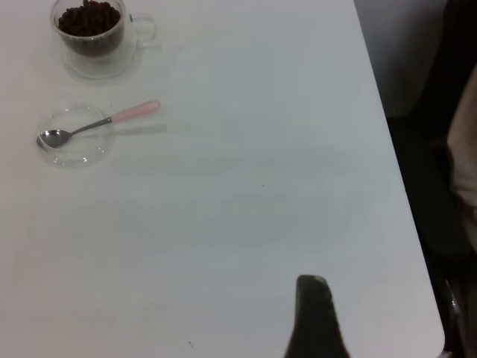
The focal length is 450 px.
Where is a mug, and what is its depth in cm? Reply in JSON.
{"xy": [100, 56], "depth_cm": 56.3}
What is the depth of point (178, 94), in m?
0.585
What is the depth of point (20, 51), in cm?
60.9
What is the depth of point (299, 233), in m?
0.498
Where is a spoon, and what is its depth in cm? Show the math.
Pixel: (54, 138)
Endpoints: (36, 143), (158, 108)
Size in the image = √((158 - 36)² + (143 - 108)²) = 127 px
True size ≈ 14.8 cm
Depth = focal length × true size / size in the image = 450 × 14.8 / 127 = 52.4 cm
